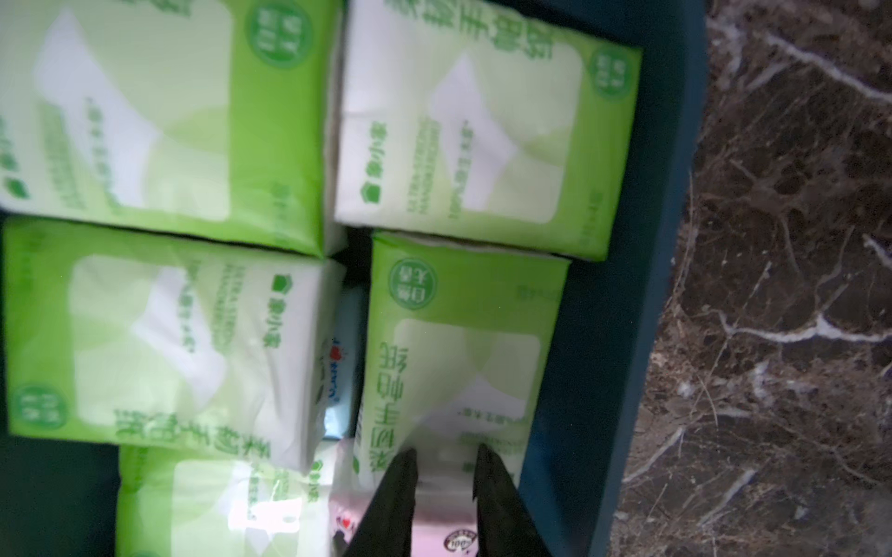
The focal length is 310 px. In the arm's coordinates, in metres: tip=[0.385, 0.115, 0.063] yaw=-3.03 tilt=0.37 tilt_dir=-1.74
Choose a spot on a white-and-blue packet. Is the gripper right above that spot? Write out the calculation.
White-and-blue packet: pixel (345, 367)
Going straight down, the gripper lands at: (443, 464)
Error right in the picture ~ -0.032 m
Error up in the picture ~ 0.024 m
Picture right, in the arm's axes = (cos(yaw), sin(yaw)) = (cos(-3.03), sin(-3.03)) = (-0.994, -0.111)
Picture up, in the arm's axes = (-sin(yaw), cos(yaw)) = (0.111, -0.994)
Move = error right * picture right + error up * picture up = -0.032 * (-0.994, -0.111) + 0.024 * (0.111, -0.994) = (0.034, -0.020) m
Target = tip + move = (0.385, 0.115) + (0.034, -0.020) = (0.419, 0.095) m
Distance to move = sqrt(0.034**2 + (-0.020)**2) = 0.039 m
Lined up (within 0.02 m)? 0.039 >= 0.02, so no
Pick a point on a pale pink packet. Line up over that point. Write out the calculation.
Pale pink packet: pixel (444, 526)
Going straight down, the gripper lands at: (443, 464)
Error right in the picture ~ 0.000 m
Error up in the picture ~ -0.018 m
Picture right, in the arm's axes = (cos(yaw), sin(yaw)) = (cos(-3.03), sin(-3.03)) = (-0.994, -0.111)
Picture up, in the arm's axes = (-sin(yaw), cos(yaw)) = (0.111, -0.994)
Move = error right * picture right + error up * picture up = 0.000 * (-0.994, -0.111) + (-0.018) * (0.111, -0.994) = (-0.002, 0.018) m
Target = tip + move = (0.385, 0.115) + (-0.002, 0.018) = (0.383, 0.133) m
Distance to move = sqrt((-0.002)**2 + 0.018**2) = 0.018 m
Already lined up (within 0.02 m)? 0.018 < 0.02, so yes
